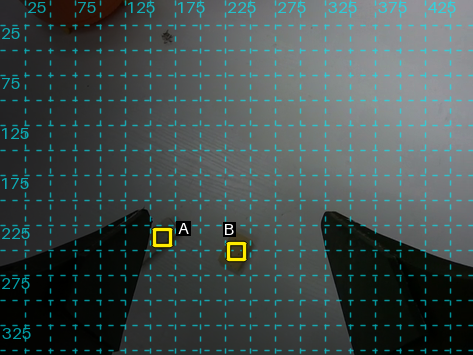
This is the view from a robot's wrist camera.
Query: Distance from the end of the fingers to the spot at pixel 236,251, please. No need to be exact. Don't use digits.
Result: Fourteen centimetres.
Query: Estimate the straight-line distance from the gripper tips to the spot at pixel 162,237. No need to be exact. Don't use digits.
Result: Sixteen centimetres.
